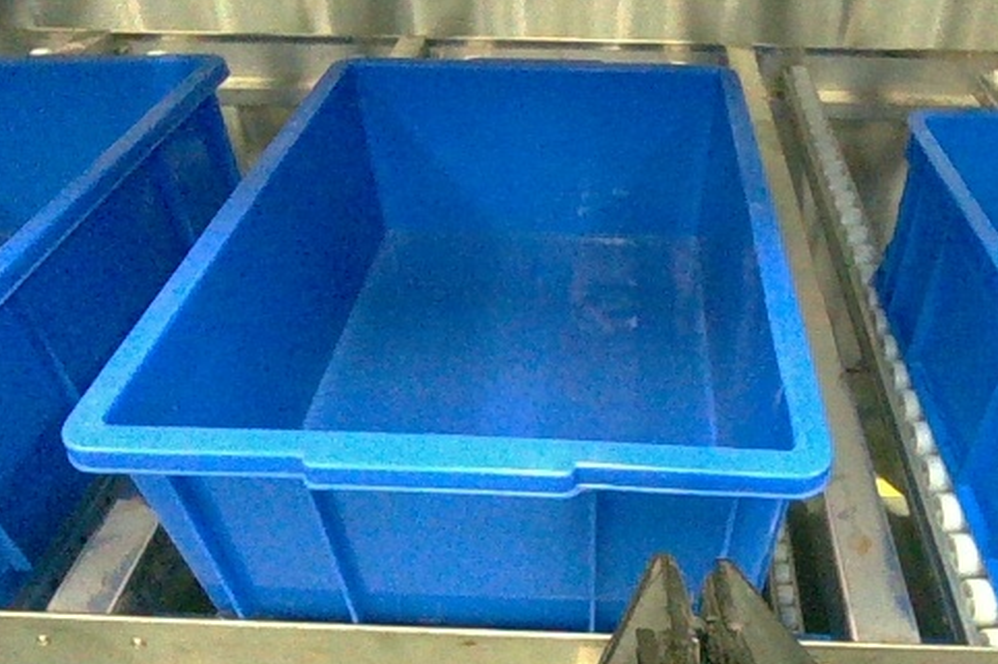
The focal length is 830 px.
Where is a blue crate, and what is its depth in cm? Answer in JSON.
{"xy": [475, 358], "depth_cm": 68.1}
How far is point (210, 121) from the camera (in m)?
0.715
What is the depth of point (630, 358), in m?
0.683
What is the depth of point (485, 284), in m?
0.772
